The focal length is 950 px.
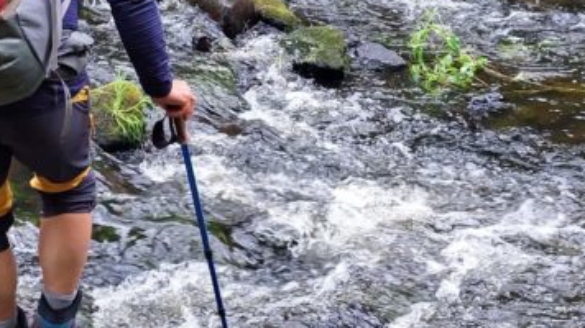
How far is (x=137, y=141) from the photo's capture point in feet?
19.4

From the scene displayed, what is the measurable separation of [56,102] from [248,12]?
5.31 m

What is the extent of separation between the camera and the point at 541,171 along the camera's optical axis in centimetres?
592

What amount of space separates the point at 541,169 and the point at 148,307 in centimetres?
273

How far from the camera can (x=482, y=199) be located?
5574mm

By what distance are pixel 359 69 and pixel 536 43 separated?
158 cm

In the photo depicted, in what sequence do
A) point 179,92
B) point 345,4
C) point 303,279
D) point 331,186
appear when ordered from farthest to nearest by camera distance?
point 345,4 → point 331,186 → point 303,279 → point 179,92

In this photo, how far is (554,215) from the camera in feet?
17.8

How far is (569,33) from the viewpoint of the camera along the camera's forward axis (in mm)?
8246

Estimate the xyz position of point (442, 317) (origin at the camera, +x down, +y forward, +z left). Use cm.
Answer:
(69, 447, -67)

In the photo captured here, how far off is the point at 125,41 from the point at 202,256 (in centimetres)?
204

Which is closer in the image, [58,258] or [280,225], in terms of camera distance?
[58,258]

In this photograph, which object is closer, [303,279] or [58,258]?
[58,258]

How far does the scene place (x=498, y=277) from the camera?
4.79 metres

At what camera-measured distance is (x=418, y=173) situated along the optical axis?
19.3ft

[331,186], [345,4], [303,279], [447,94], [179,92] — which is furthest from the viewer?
[345,4]

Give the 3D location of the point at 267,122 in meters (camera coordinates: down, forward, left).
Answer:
(-0.29, 6.49, 0.18)

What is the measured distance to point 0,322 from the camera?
11.2ft

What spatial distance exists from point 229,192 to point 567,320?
6.42ft

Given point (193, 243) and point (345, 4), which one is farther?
point (345, 4)

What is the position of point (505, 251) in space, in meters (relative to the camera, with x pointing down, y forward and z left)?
(0.44, 5.02, -1.06)

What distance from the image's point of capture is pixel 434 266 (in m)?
4.88

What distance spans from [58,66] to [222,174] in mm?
2897
